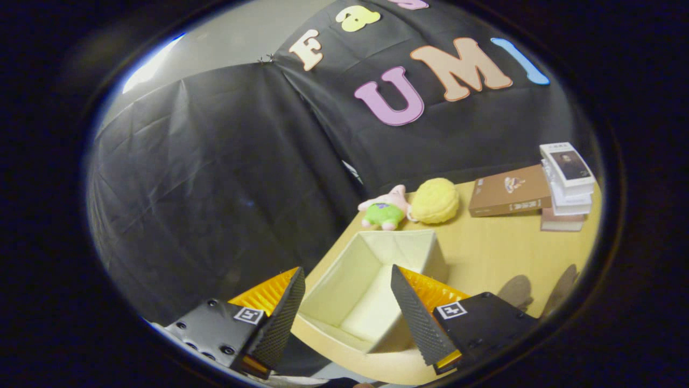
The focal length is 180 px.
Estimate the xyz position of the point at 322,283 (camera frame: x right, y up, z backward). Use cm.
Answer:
(-5.1, -18.3, -30.6)

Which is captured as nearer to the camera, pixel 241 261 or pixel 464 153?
pixel 241 261

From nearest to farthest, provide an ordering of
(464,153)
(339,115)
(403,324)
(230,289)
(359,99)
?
1. (403,324)
2. (230,289)
3. (464,153)
4. (359,99)
5. (339,115)

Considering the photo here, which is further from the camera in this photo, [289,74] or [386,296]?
[289,74]

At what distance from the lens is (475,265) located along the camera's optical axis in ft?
0.99

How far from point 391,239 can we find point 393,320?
20.5cm

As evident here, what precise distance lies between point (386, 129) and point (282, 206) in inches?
25.95

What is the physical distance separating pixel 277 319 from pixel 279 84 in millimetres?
1184

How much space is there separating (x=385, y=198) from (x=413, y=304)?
56.3 centimetres

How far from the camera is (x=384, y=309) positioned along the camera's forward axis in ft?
1.07

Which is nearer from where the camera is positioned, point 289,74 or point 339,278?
point 339,278

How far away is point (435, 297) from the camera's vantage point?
3.28 inches

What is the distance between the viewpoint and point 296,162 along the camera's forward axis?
2.615ft

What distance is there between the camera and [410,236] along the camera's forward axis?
1.018 feet

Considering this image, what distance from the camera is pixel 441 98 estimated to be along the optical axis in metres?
0.55

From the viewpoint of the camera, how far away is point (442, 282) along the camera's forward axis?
29.0 cm

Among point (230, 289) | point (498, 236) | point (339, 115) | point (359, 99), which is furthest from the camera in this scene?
point (339, 115)

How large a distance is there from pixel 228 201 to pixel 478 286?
0.84 metres

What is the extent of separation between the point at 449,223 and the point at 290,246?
626 mm

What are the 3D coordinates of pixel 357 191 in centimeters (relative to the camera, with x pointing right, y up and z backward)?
(5.4, 6.8, -106.1)

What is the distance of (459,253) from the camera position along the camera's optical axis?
0.36 meters

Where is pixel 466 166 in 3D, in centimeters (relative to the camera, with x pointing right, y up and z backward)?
(55.5, 18.7, -68.6)

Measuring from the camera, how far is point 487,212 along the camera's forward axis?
38.4 cm
